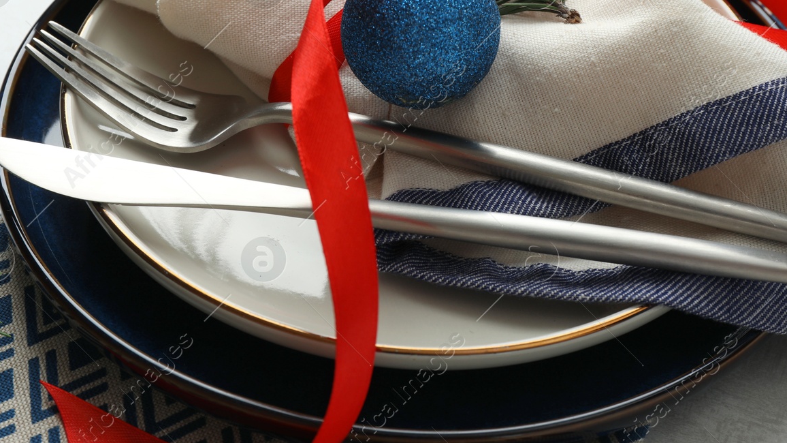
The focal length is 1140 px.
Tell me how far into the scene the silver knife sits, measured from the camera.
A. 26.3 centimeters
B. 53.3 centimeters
A.

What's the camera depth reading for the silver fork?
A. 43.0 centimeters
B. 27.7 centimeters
B.

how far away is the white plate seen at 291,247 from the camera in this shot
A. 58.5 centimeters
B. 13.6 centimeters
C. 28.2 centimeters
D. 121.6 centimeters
C.

